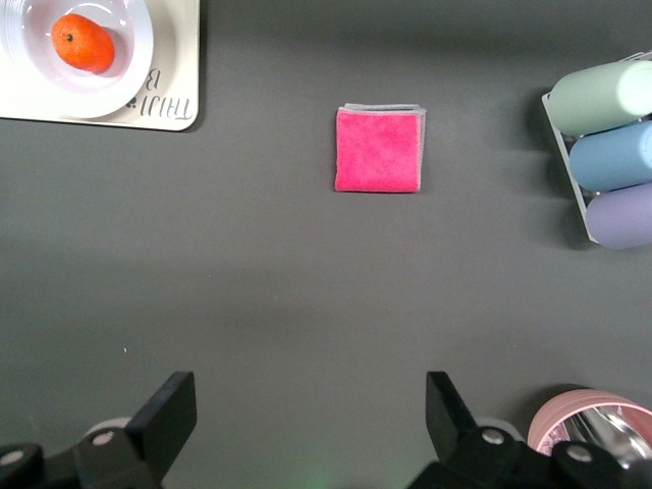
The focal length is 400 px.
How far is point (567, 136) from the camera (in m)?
0.536
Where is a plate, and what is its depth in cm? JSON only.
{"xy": [66, 91], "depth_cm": 58.9}
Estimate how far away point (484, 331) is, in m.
0.614
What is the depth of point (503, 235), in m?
0.584
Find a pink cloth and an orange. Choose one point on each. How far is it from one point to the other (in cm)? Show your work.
Pink cloth: pixel (379, 137), depth ~ 55.3 cm
Orange: pixel (83, 43), depth ~ 52.1 cm
Difference in the image plane ~ 41.6 cm
Depth difference = 55.3 - 52.1 = 3.2 cm
Straight-line distance = sqrt(difference in the image plane**2 + depth difference**2) = sqrt(41.6**2 + 3.2**2) = 41.7 cm
